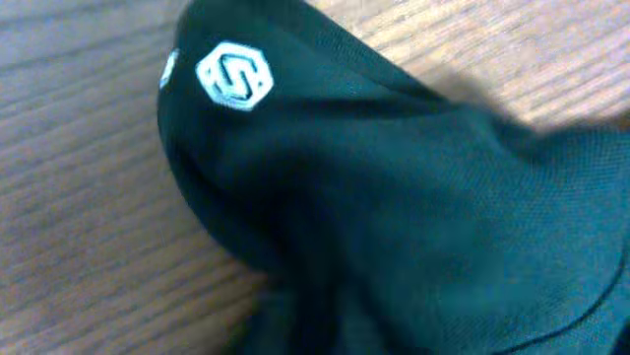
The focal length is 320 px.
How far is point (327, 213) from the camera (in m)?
0.099
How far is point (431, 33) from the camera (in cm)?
11.1
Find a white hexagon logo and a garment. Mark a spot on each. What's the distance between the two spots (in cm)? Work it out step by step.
White hexagon logo: pixel (232, 70), depth ≈ 9.6 cm
Garment: pixel (429, 221), depth ≈ 10.0 cm
Gap in the image plane ≈ 7.6 cm
Depth gap = 10.0 - 9.6 = 0.4 cm
Distance = √(gap in the image plane² + depth gap²) = √(7.6² + 0.4²) = 7.6 cm
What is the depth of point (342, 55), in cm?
10.4
